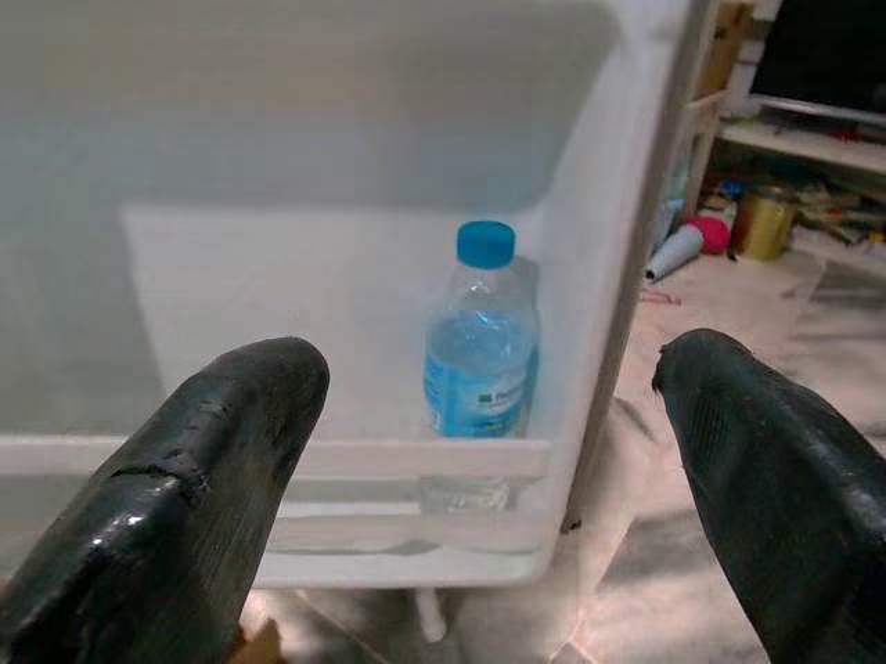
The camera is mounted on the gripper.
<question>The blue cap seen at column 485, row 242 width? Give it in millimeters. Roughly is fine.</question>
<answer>29 millimeters</answer>
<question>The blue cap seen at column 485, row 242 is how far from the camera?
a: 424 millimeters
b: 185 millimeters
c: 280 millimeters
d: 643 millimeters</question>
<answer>c</answer>
